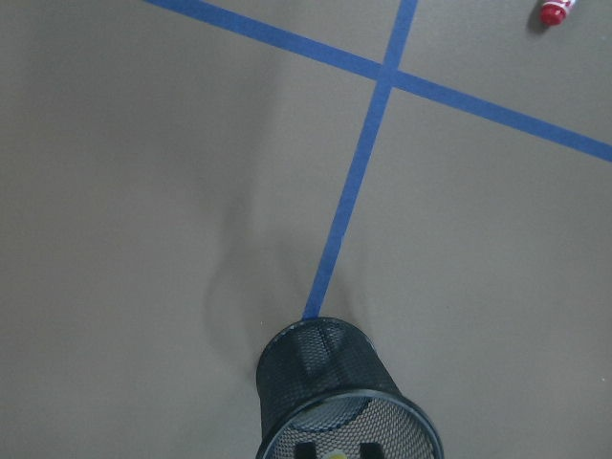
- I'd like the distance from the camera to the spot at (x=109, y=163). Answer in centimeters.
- About 26.1 centimeters
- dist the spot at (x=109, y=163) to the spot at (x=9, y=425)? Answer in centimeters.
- About 18.0 centimeters
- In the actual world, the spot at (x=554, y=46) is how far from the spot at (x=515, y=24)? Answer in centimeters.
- About 3.0 centimeters
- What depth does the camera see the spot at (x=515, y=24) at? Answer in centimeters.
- About 27.6 centimeters
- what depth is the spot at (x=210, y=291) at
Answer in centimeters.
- About 28.2 centimeters
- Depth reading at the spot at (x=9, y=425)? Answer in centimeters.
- About 28.1 centimeters
